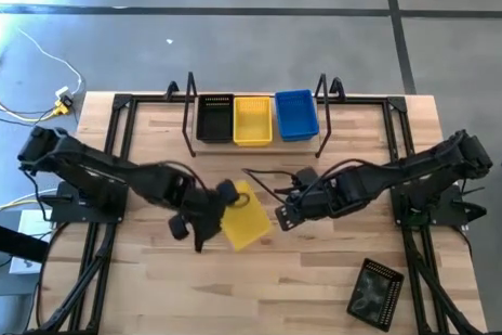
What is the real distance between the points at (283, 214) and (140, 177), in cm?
31.3
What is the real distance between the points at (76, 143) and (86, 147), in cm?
1.9
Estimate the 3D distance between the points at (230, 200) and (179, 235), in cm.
15.3
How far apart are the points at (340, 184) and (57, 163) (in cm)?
53.6
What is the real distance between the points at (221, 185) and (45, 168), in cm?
36.4
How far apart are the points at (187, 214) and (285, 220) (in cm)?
21.6
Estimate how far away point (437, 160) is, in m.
0.63
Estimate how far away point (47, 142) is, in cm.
68.2
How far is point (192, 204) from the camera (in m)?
0.70
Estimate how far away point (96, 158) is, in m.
0.66
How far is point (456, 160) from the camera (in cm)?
61.8
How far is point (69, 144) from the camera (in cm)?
64.7
